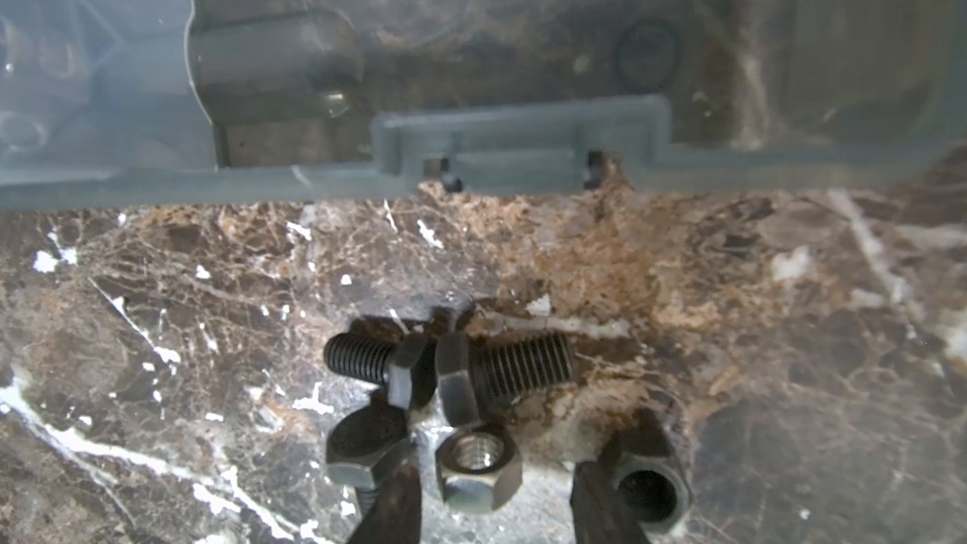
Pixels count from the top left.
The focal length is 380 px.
The end effector points straight at the small black hex nut located at (x=479, y=475) after shifting 0.5 centimeters left and 0.3 centimeters up.
